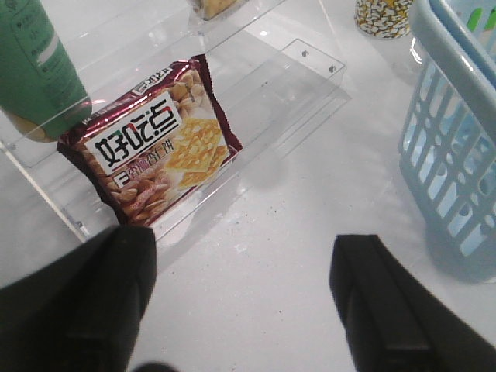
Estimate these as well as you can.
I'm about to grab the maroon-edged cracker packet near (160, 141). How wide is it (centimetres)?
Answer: I'd put it at 13.6 cm.
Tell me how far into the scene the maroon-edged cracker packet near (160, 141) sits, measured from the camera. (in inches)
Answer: The depth is 13.1 in.
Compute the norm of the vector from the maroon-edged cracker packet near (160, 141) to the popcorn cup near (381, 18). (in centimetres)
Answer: I'd say 35.5 cm.
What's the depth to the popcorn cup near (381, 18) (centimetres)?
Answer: That's 51.0 cm.
